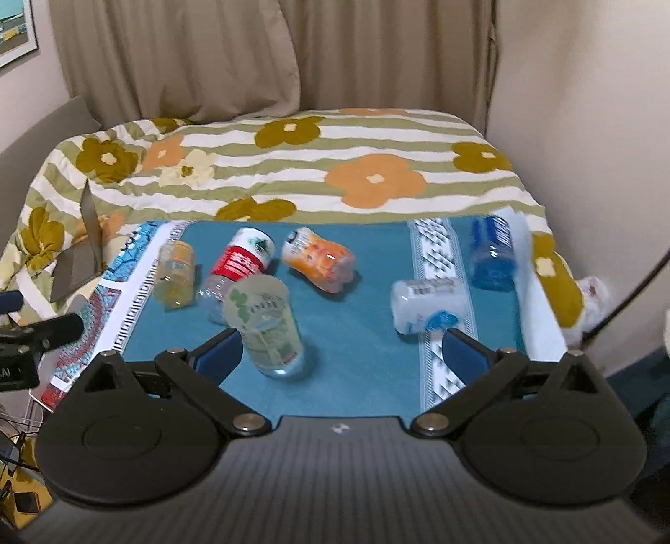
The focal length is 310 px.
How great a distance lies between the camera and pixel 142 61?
1091mm

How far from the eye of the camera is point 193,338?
35.9 centimetres

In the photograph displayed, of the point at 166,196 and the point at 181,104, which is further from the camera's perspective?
the point at 181,104

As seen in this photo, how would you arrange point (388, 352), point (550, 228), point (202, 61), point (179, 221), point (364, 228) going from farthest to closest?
1. point (202, 61)
2. point (550, 228)
3. point (179, 221)
4. point (364, 228)
5. point (388, 352)

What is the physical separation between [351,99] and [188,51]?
853 millimetres

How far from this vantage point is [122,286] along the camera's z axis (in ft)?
1.39

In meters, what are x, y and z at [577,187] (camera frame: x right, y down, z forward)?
(0.713, -0.208, 0.719)

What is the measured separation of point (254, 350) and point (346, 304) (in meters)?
0.15

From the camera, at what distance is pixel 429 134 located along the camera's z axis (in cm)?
106.9

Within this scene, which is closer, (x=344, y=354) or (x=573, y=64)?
(x=344, y=354)

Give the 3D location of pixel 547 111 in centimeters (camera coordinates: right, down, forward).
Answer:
(70.5, -49.5, 80.1)

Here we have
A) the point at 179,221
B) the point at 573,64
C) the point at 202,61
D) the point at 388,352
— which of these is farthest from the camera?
the point at 202,61

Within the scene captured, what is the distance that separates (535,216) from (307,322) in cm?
63.7

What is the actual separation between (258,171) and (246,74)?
0.62 meters

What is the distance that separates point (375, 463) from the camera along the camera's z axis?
0.149ft

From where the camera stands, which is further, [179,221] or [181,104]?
[181,104]

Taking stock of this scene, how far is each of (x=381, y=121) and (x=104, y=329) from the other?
1.12 metres

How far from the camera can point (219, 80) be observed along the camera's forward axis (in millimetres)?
1234

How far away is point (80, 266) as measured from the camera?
0.71 meters

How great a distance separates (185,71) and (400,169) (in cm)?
120.6

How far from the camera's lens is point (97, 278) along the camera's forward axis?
667 millimetres

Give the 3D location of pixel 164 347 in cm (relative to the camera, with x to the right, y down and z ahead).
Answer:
(-22.8, 11.9, 34.9)

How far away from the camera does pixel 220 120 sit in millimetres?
1415
